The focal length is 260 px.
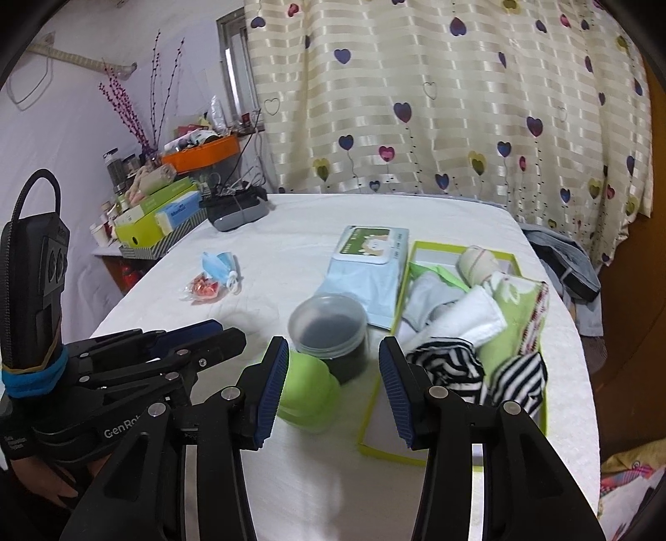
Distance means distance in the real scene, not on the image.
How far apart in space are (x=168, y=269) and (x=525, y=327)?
0.580m

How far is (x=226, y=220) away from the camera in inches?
20.87

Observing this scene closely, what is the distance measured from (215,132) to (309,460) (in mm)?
983

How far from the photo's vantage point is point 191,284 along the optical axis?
1.186 feet

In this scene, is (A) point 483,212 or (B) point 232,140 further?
(B) point 232,140

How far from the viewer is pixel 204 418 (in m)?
0.063

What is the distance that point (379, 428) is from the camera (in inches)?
7.29

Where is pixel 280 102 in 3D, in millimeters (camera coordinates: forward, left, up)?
(570, 137, 481)

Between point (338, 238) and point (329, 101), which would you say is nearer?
point (338, 238)

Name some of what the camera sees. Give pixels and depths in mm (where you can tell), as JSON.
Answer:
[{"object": "green-rimmed tray", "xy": [374, 412]}, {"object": "lid", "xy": [308, 391], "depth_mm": 169}]

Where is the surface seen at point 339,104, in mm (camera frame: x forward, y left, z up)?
(593, -22, 486)

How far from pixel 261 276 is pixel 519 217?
0.809 metres

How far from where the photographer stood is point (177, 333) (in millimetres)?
151

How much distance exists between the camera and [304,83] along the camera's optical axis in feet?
1.845

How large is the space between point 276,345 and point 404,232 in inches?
10.74

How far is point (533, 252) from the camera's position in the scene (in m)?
0.345

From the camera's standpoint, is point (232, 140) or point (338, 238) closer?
point (338, 238)

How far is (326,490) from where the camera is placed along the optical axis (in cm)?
15.1
